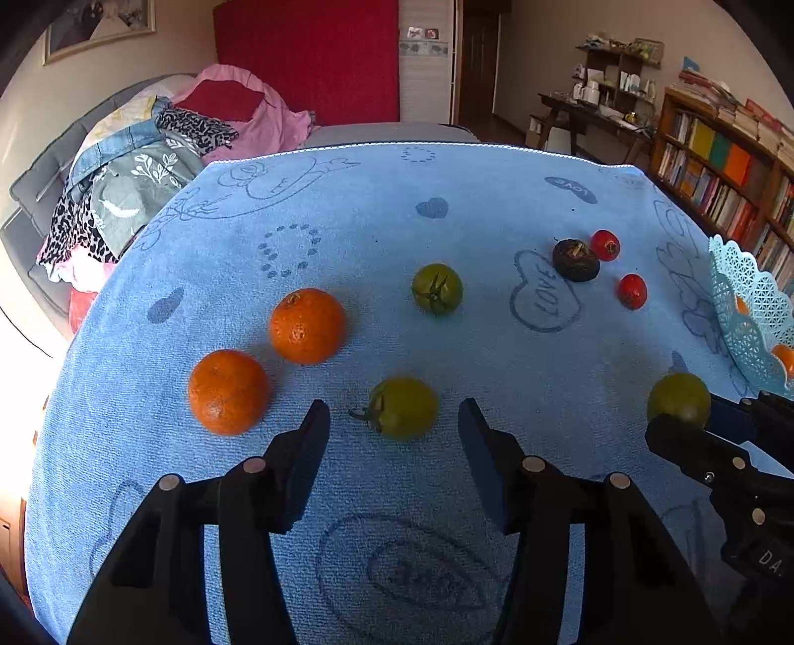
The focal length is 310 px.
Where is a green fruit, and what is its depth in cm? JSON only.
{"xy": [403, 408], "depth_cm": 11.5}
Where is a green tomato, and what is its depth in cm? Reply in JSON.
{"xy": [436, 288], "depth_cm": 16.2}
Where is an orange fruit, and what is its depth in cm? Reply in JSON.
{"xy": [307, 323], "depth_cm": 13.5}
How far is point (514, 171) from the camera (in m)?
0.336
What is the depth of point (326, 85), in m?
2.067
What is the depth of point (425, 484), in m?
0.117
